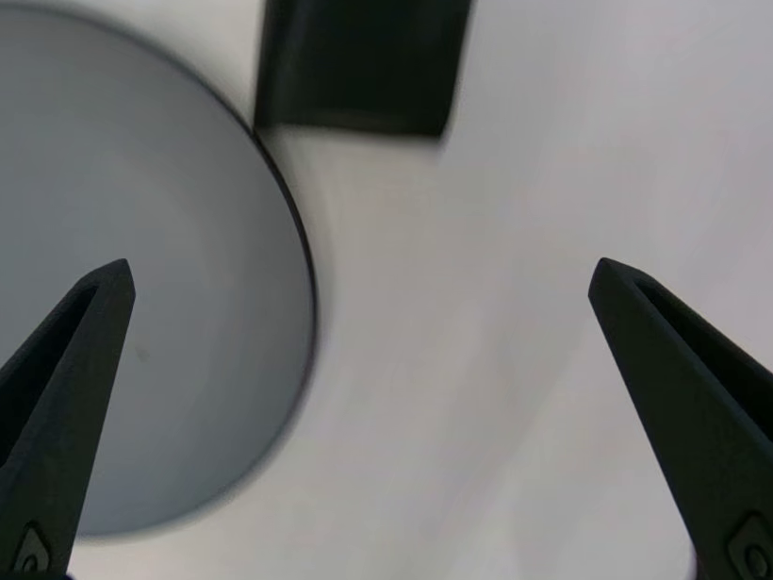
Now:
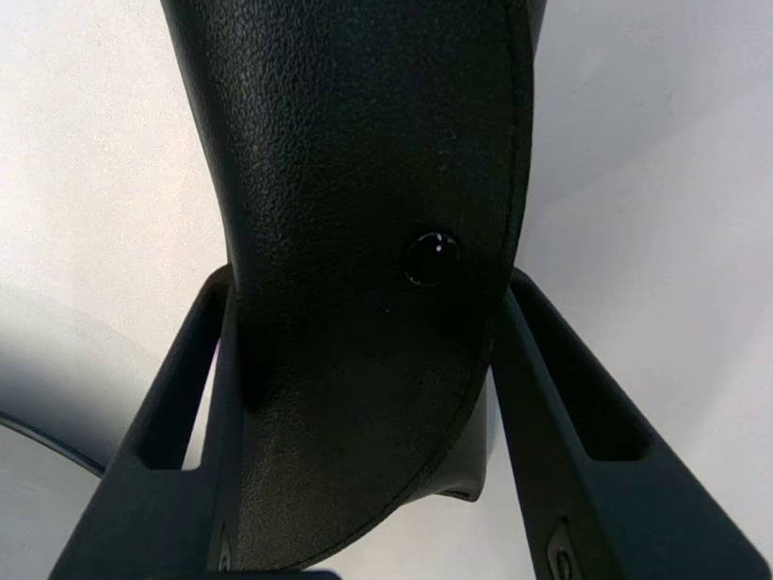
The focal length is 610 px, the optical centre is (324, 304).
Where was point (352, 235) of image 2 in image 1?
out of view
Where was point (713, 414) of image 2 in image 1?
[630, 61]
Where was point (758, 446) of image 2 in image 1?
[659, 89]
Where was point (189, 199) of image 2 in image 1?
out of view
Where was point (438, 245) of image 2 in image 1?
out of view
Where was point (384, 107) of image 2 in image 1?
out of view
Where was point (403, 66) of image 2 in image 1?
out of view
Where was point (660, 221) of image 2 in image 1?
out of view
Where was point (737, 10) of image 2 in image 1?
out of view
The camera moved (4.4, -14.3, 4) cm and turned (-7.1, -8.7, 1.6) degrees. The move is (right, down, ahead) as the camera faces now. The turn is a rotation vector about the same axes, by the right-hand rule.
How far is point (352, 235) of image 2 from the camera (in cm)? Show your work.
Match in image 1: out of view, so can't triangulate
Estimated depth ≈ 11.1 cm
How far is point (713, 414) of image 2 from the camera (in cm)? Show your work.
Match in image 1: (630, 61)
Lens distortion: small
Corrected for the turn = (630, 61) rotated by (7.1, 8.7, -1.6) degrees = (773, -73)
Parallax in y = -73 - 414 = -487 px
Pixels from centre = -73 - 304 = -377 px
Depth = (focal length · move down - pixels from centre · move ahead) / parallax = (610 · (-14.3) - (-377) · 4) / (-487) = (-8723 - (-1508)) / (-487) = -7215 / (-487) = 14.8 cm
